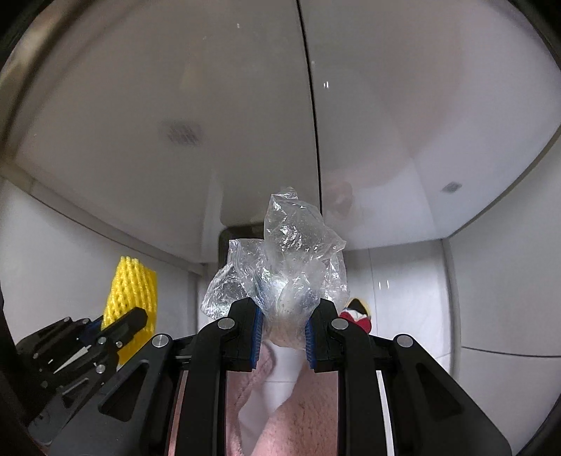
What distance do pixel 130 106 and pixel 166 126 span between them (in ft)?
0.14

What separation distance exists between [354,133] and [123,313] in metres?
0.27

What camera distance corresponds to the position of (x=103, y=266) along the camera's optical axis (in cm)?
34.5

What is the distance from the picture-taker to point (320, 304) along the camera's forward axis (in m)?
0.09

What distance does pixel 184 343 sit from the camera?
7.0 centimetres

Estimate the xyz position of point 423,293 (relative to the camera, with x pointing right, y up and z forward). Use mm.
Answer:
(487, -212, 595)

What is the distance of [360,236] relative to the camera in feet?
1.64

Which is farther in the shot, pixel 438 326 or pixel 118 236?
pixel 438 326

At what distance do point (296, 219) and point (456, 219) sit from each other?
54.6cm

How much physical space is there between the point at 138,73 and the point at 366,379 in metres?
0.21

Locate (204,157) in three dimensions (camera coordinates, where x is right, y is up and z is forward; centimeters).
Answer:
(-8.2, 8.0, 21.6)

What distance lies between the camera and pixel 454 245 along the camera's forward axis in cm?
52.6

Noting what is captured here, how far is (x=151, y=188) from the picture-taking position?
0.846 ft

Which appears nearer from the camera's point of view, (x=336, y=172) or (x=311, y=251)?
(x=311, y=251)

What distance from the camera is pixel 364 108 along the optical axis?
0.16 metres

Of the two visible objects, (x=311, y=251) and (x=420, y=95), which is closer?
(x=311, y=251)

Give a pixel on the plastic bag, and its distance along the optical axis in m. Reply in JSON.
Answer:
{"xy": [280, 260], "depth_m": 0.109}

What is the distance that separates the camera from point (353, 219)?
0.40 metres
